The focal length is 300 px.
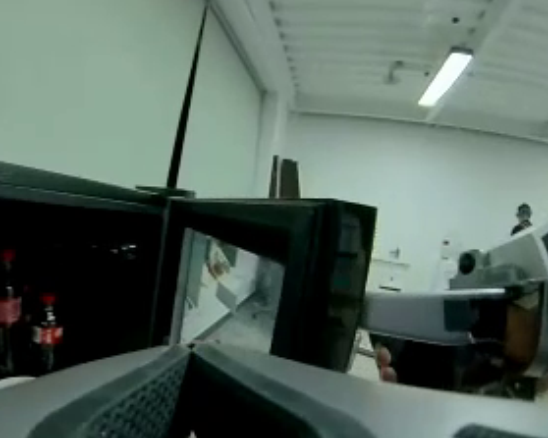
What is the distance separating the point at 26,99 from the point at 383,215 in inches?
168.38

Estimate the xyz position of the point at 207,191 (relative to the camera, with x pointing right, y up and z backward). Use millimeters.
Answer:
(-516, 216, -2283)

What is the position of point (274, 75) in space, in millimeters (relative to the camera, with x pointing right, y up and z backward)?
(52, 1589, -3154)

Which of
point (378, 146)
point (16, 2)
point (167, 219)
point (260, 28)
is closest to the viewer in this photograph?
point (167, 219)

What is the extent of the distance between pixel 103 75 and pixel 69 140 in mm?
346

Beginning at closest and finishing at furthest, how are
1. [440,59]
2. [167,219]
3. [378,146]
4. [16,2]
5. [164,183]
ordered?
[167,219] < [16,2] < [164,183] < [440,59] < [378,146]

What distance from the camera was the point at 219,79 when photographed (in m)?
2.217

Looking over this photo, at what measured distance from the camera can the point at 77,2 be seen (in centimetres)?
81.9

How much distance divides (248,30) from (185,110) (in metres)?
1.116

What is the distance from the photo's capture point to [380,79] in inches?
139.60

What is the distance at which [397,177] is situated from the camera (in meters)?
4.271

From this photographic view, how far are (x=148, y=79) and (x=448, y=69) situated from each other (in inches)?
98.85

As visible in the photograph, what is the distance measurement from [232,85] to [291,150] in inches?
81.19

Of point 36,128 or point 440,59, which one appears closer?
point 36,128

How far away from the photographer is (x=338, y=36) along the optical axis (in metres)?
2.761

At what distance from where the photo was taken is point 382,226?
4268mm

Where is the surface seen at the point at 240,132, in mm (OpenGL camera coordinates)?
(-307, 852, -2858)

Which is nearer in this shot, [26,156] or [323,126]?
[26,156]

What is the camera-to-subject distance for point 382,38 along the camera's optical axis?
106.58 inches

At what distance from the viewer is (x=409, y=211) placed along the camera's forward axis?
422.5 cm

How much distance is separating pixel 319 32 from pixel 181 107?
1.822 m

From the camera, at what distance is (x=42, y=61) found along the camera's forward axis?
744mm

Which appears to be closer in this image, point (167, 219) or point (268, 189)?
point (167, 219)
